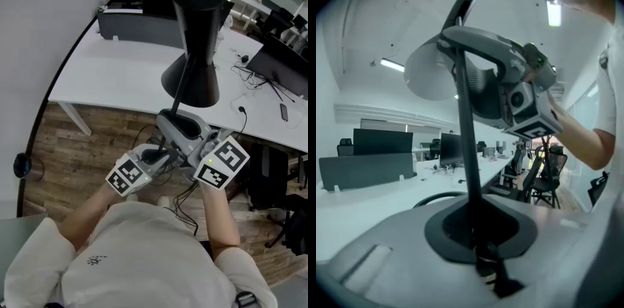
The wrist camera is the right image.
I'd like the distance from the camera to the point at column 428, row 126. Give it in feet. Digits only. 14.4
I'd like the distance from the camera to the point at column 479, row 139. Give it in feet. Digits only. 15.3
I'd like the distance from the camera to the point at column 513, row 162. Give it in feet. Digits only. 7.3
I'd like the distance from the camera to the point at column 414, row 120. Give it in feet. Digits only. 11.6
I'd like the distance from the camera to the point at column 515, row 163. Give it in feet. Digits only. 7.0
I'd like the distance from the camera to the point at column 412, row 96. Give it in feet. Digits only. 10.2
